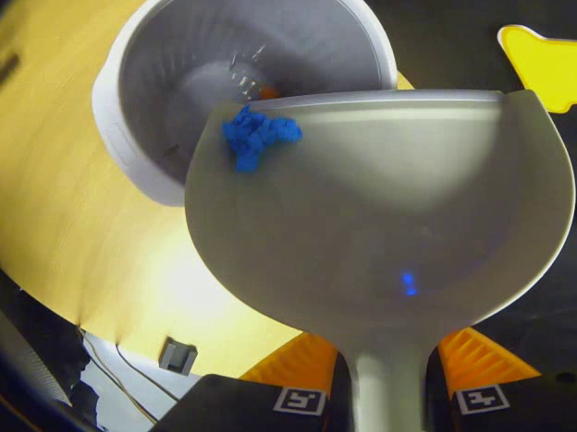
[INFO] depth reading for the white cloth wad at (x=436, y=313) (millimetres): no white cloth wad visible
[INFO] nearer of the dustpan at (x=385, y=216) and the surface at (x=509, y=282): surface at (x=509, y=282)
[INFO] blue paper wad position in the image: (x=258, y=135)
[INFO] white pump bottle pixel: not visible
